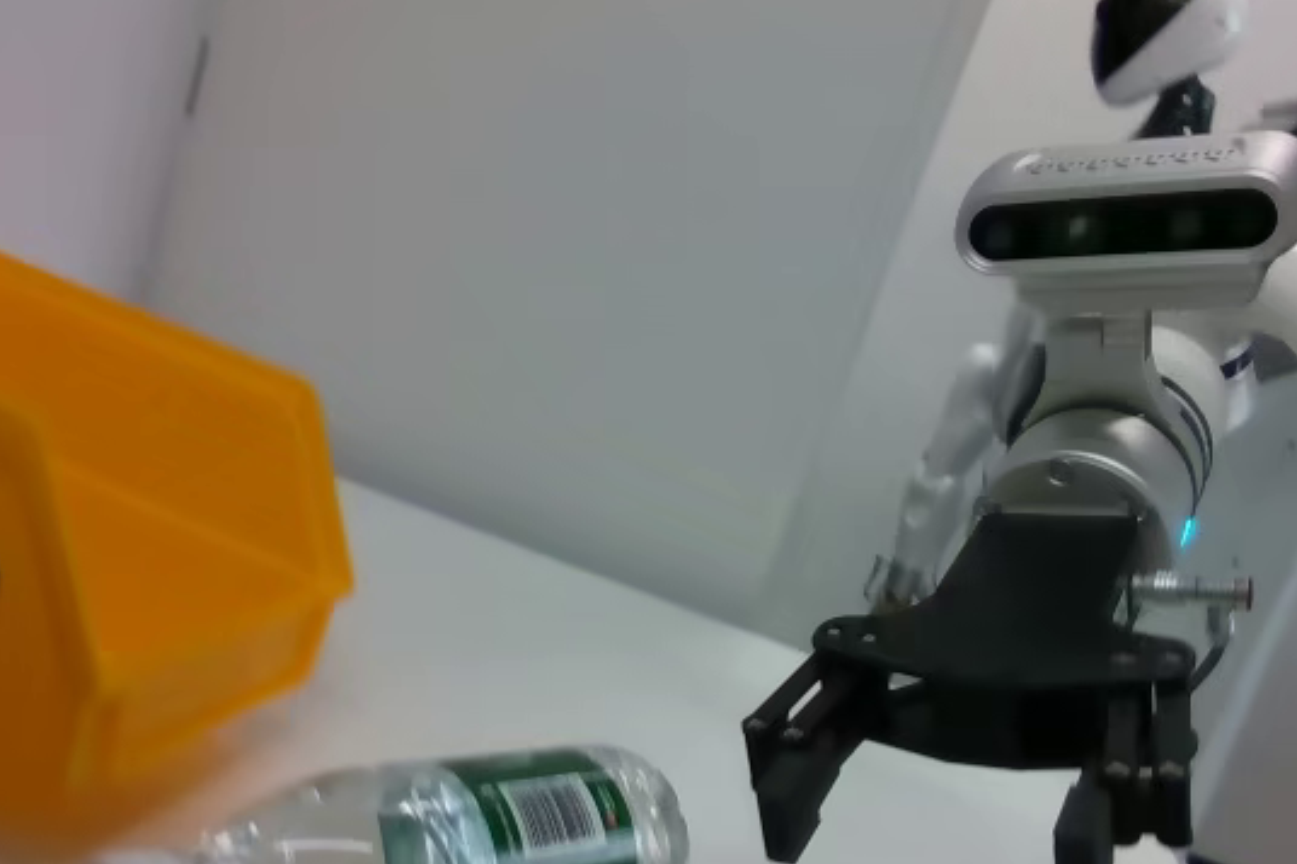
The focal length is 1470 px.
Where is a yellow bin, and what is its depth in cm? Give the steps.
Pixel: (139, 473)
Endpoints: (14, 261), (191, 773)
Span in the image = √((191 - 14)² + (773 - 261)²) = 542 px
True span ≈ 18.8 cm
Distance from the camera = focal length · true span / span in the image = 1470 · 18.8 / 542 = 51.0 cm
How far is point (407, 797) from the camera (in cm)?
38.1
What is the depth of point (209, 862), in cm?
34.7
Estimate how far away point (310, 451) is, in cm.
49.0
